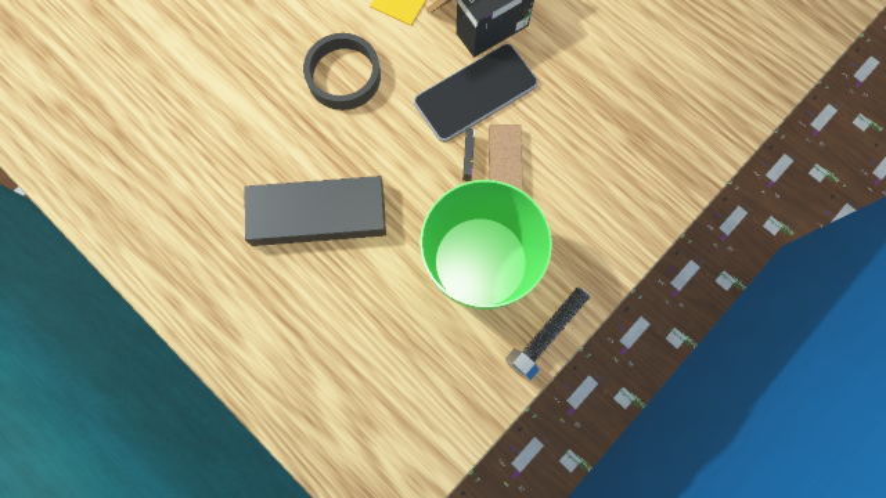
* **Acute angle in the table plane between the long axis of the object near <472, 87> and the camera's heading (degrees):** 57 deg
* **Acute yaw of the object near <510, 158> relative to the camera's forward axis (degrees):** 0 deg
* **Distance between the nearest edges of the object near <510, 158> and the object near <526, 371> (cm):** 12.0 centimeters
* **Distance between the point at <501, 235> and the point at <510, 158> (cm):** 9.3 centimeters
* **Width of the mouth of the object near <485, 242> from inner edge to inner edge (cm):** 12.9 centimeters
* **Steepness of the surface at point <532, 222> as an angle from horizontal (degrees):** 83 deg
